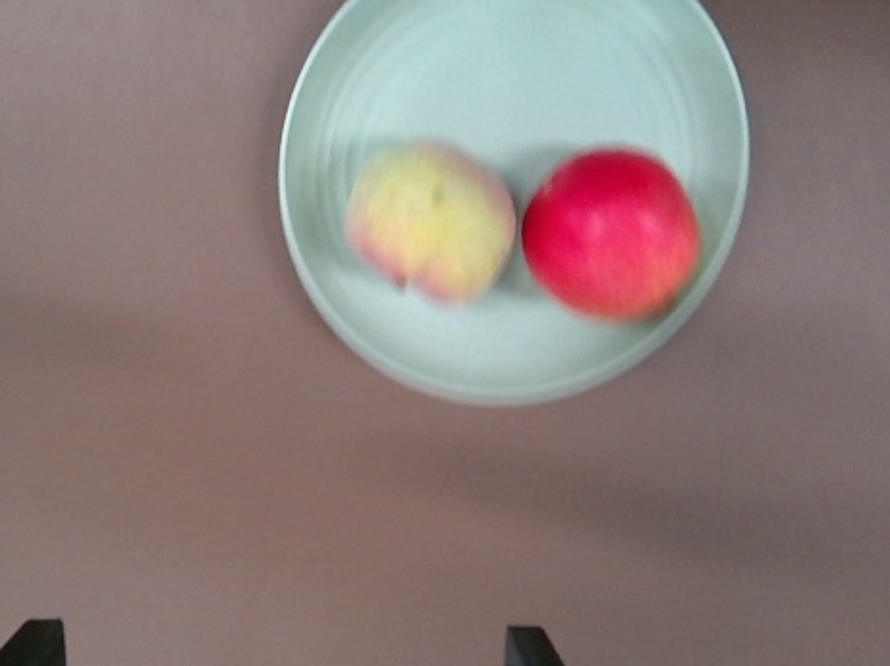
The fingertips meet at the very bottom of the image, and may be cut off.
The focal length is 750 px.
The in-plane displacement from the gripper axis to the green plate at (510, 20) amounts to 10 cm right and 21 cm up.
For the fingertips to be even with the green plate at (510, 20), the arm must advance 22 cm.
